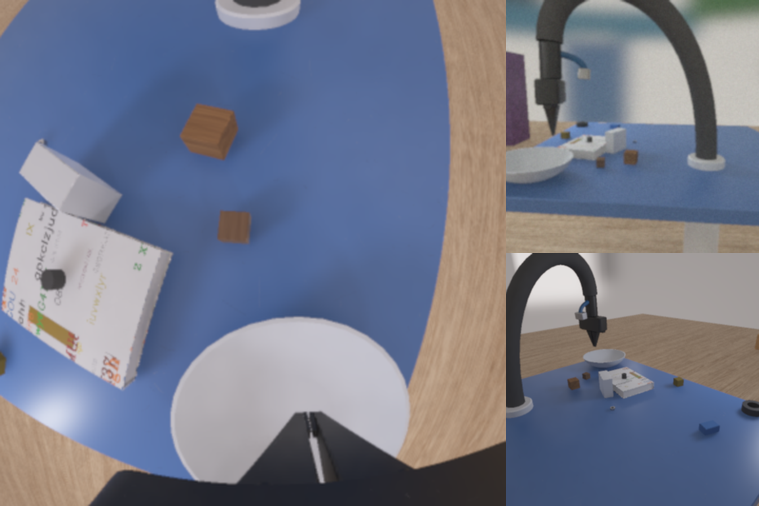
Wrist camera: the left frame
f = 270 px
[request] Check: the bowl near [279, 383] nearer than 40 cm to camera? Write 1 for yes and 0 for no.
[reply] 1
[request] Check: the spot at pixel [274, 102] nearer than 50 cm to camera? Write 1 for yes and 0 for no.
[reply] 1
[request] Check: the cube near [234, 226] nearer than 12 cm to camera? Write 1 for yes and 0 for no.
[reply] 0
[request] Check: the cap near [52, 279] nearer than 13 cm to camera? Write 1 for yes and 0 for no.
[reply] 0
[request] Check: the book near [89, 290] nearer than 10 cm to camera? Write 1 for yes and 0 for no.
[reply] 0
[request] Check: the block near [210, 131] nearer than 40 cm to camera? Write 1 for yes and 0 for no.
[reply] 1
